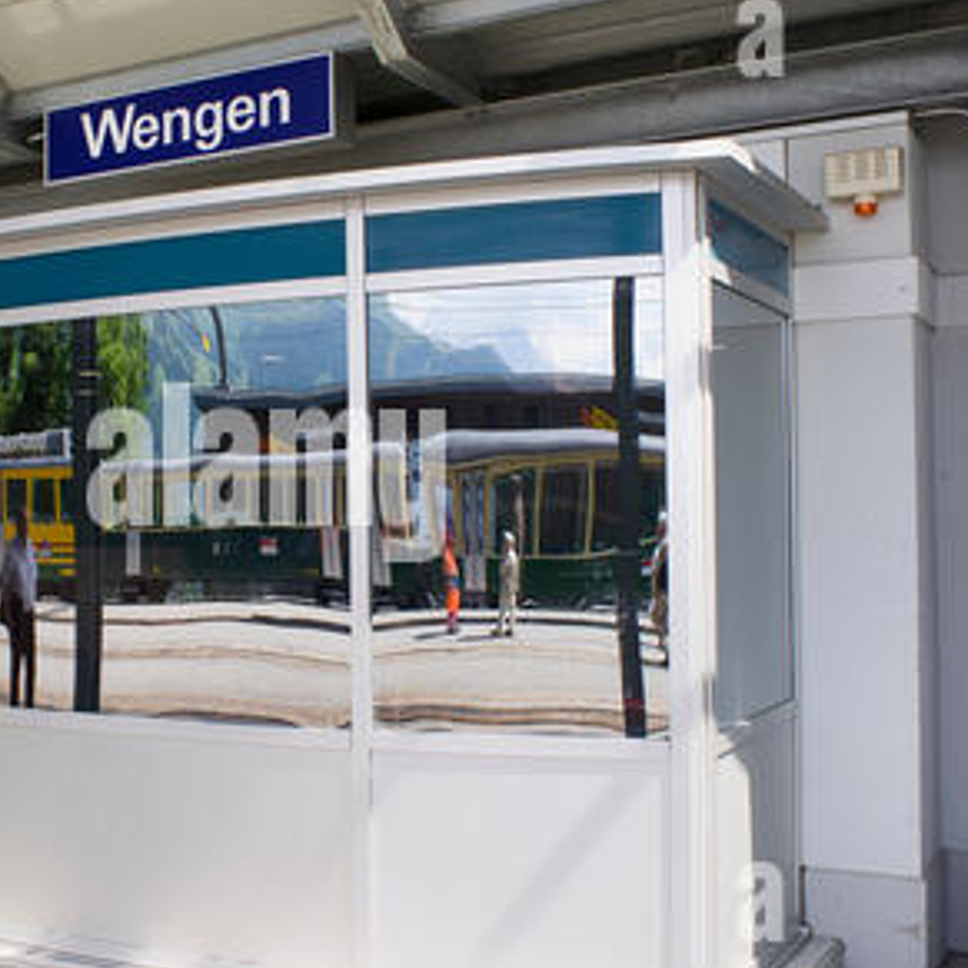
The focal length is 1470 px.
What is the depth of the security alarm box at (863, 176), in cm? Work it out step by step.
Opposite edges: (823, 177), (904, 170)
Real size ~ 26.0 cm
Size in the image = sqrt((904 - 823)**2 + (177 - 170)**2) = 81 px
Depth = focal length * real size / size in the image = 1470 * 26.0 / 81 = 471.9 cm
